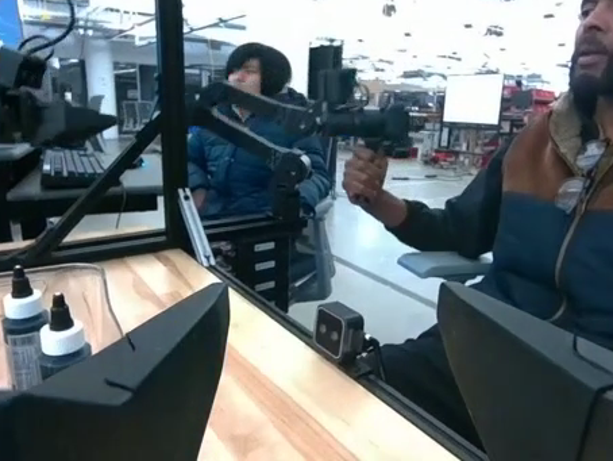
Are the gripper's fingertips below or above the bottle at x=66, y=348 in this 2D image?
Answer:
Above
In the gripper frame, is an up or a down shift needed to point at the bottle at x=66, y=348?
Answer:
Down
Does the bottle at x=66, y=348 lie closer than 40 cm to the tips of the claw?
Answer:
Yes
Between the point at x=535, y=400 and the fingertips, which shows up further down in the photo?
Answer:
The point at x=535, y=400
